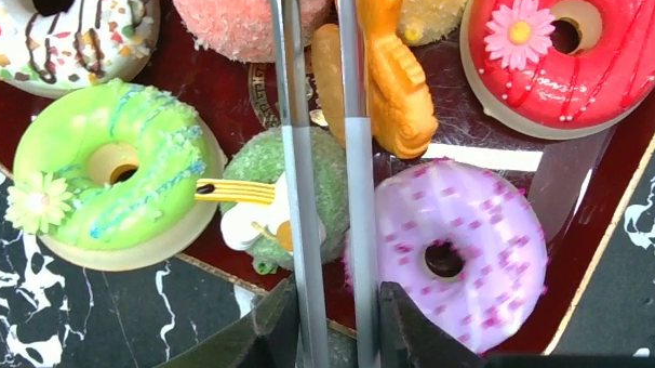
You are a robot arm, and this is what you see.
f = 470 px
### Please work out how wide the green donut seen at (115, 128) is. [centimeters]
About 6.0 centimeters.

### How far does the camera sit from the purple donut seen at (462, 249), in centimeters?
About 15.6 centimeters.

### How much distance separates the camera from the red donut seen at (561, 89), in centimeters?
About 14.6 centimeters.

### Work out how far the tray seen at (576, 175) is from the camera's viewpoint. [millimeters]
About 176 millimeters.

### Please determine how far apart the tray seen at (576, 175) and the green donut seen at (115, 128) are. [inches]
About 6.5 inches.

